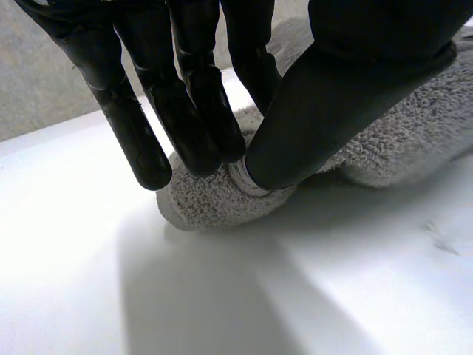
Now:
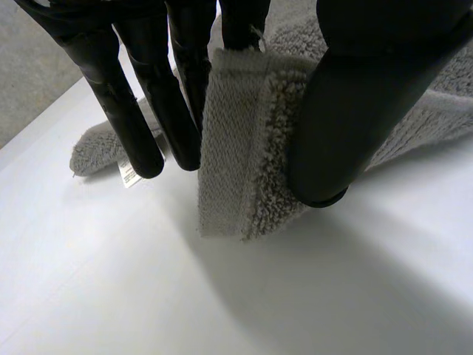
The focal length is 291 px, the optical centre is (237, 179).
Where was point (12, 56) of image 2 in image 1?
[16, 80]
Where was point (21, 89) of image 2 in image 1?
[10, 109]
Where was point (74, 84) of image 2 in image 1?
[64, 121]
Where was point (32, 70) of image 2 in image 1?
[29, 97]
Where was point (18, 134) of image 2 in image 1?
out of view
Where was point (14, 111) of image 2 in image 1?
out of view
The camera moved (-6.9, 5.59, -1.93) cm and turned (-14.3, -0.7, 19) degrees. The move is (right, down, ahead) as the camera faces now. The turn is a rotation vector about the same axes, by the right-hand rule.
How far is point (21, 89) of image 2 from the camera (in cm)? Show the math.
In image 1: (10, 109)
Lens distortion: small
Without the rotation = (10, 109) rotated by (14.3, 0.7, -19) degrees = (-21, 113)
Disparity in x = -21 - 21 = -42 px
Pixels from centre = -21 - 237 = -258 px
Depth = (focal length × move right - pixels from centre × move ahead) / disparity = (291 × (-6.9) - (-258) × (-1.93)) / (-42) = (-2007.9 - 497.94) / (-42) = -2505.84 / (-42) = 59.7 cm
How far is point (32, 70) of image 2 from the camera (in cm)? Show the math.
In image 1: (29, 97)
Lens distortion: small
Without the rotation = (29, 97) rotated by (14.3, 0.7, -19) degrees = (-10, 94)
Disparity in x = -10 - 32 = -42 px
Pixels from centre = -10 - 237 = -247 px
Depth = (focal length × move right - pixels from centre × move ahead) / disparity = (291 × (-6.9) - (-247) × (-1.93)) / (-42) = (-2007.9 - 476.71) / (-42) = -2484.61 / (-42) = 59.2 cm
